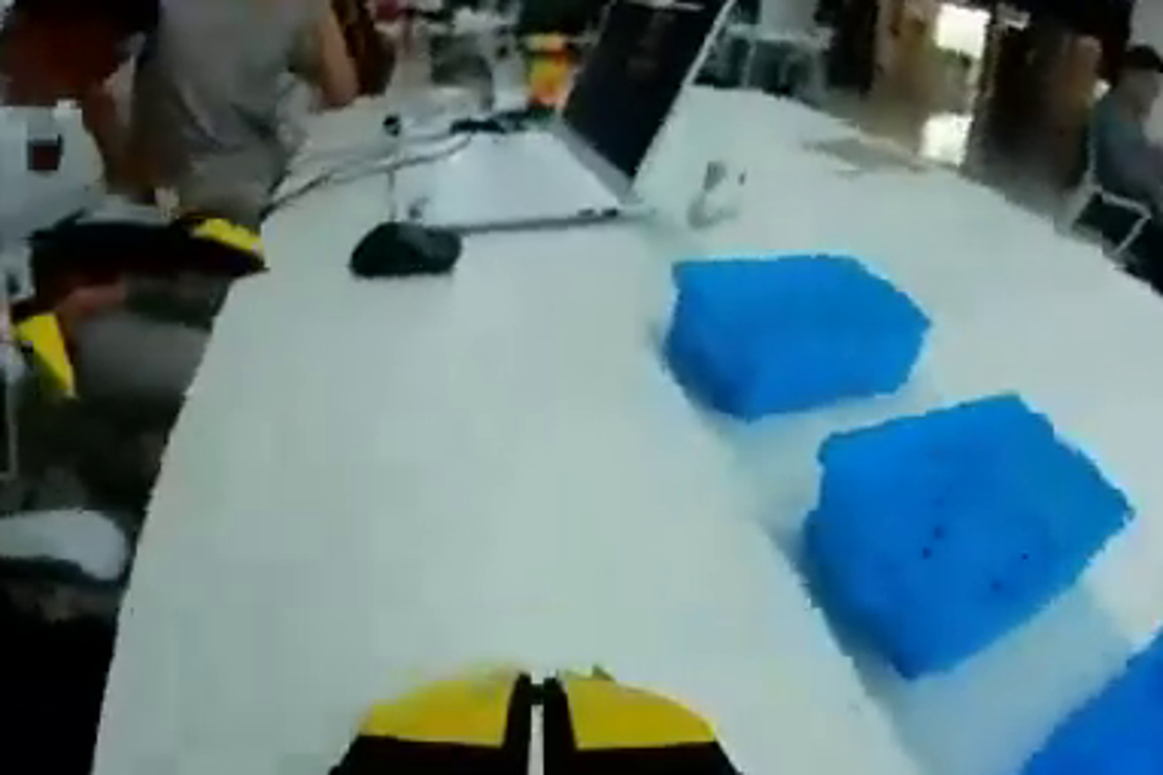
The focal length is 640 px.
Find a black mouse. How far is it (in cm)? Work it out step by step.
Location: (402, 250)
Edge pixels: (353, 250), (460, 250)
Size in the image = 460 − 353 = 107 px
True size ≈ 9.4 cm
Depth = focal length × true size / size in the image = 640 × 9.4 / 107 = 56.2 cm
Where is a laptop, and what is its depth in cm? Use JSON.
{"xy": [557, 174], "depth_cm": 76.1}
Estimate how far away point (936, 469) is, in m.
0.29
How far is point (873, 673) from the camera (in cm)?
23.0
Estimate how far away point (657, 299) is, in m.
0.51
